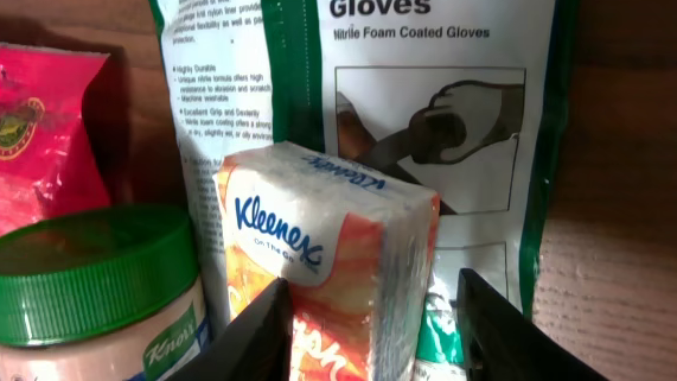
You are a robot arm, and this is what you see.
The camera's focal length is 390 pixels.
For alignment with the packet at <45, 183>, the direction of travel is left.
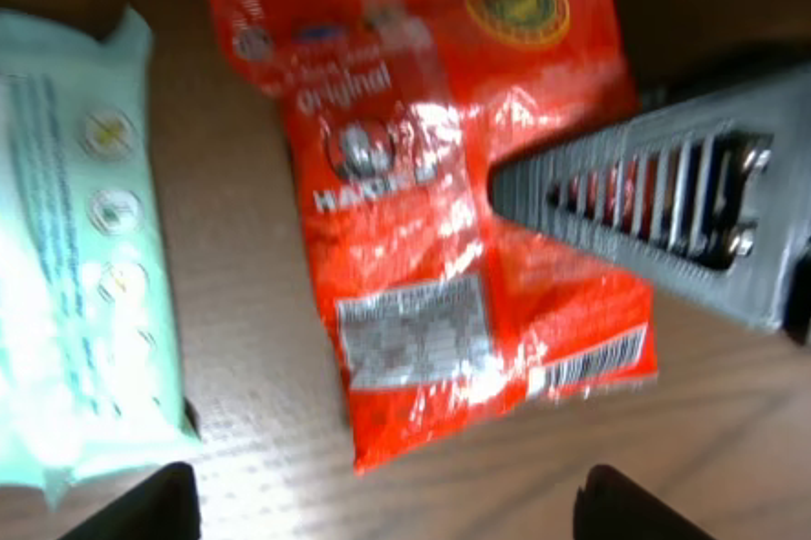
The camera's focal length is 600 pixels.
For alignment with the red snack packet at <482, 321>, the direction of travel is right.
